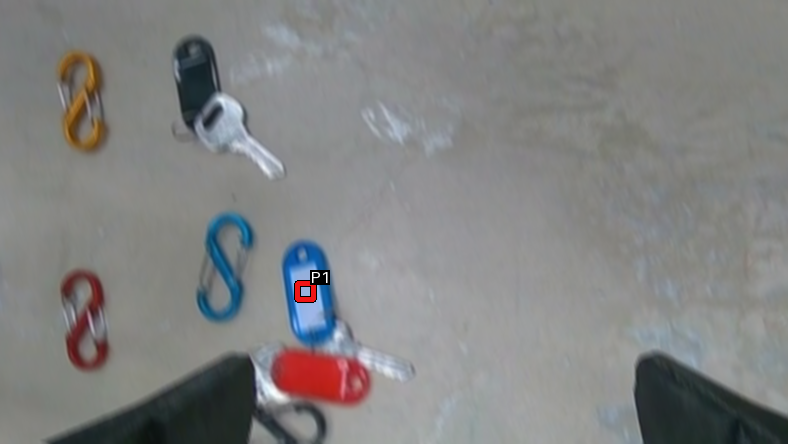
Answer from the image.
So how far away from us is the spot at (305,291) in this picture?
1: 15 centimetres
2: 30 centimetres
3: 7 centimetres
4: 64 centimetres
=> 2
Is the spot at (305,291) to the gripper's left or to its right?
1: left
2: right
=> 1
